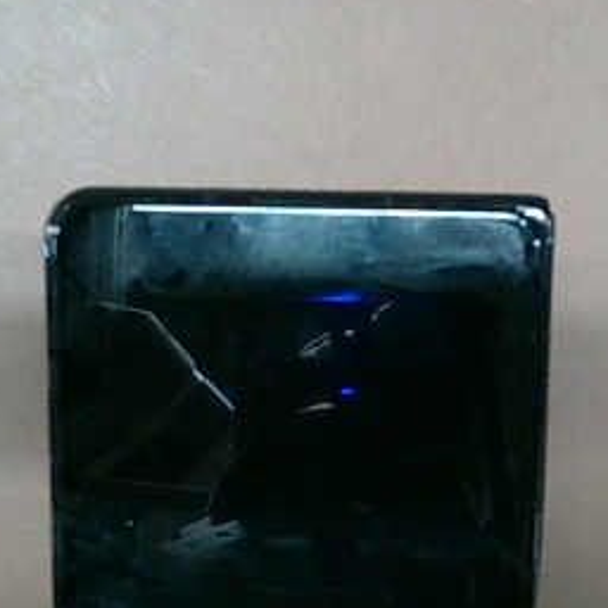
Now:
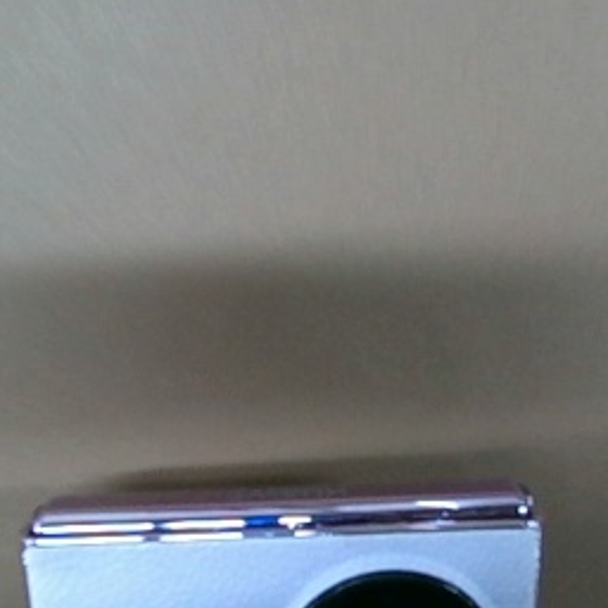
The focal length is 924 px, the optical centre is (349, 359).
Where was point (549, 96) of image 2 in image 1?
out of view
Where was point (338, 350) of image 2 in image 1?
hidden
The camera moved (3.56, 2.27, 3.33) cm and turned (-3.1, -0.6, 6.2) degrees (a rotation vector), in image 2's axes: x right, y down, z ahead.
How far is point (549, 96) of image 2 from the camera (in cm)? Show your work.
Same point in image 1: out of view, so can't triangulate
Depth ≈ 16.6 cm
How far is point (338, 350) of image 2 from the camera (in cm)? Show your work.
Same point in image 1: hidden, so can't triangulate
Depth ≈ 16.8 cm
